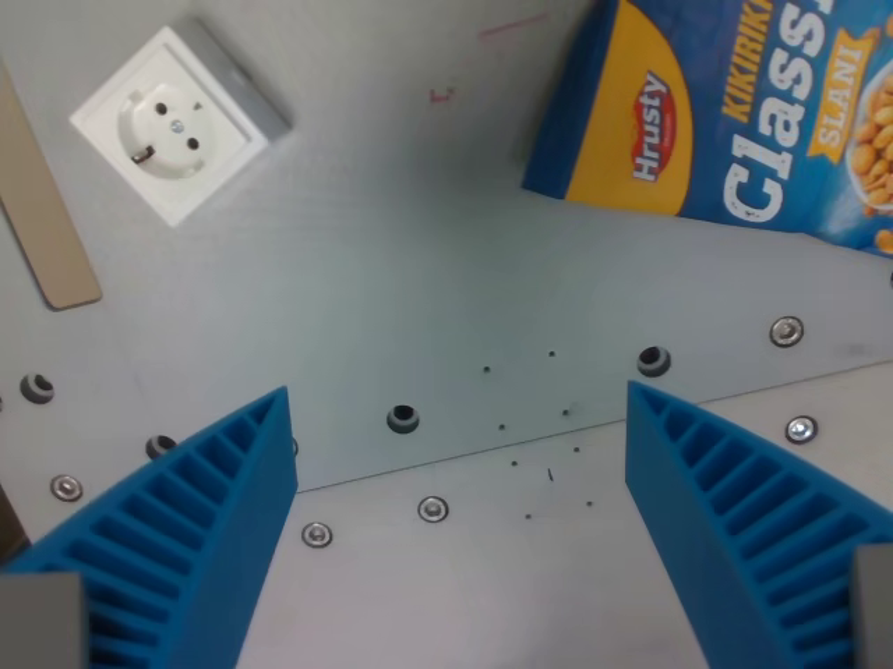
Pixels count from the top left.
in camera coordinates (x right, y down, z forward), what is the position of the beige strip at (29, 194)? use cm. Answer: (-20.5, -7.3, 41.5)
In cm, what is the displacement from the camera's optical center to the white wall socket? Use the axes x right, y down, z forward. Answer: (-11.8, -9.6, 36.8)
